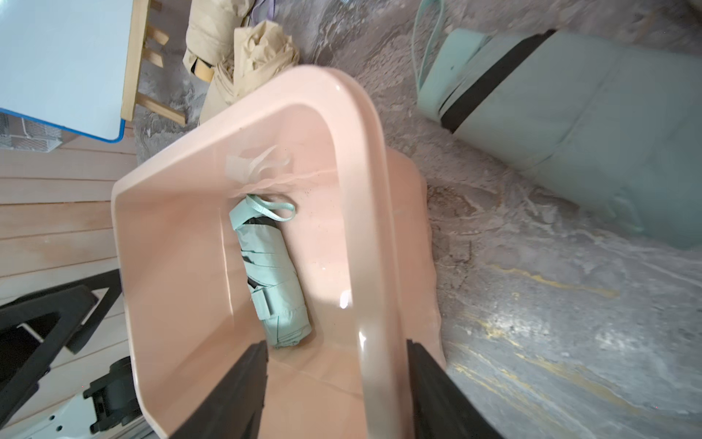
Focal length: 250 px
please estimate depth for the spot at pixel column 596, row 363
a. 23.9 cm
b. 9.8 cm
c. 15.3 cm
c. 15.3 cm
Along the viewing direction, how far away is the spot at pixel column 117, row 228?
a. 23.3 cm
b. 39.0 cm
a. 23.3 cm
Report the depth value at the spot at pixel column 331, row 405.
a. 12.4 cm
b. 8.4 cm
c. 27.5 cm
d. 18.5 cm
d. 18.5 cm
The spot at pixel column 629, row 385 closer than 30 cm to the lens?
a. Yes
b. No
a. Yes
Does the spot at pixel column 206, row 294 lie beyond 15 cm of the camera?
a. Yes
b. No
a. Yes
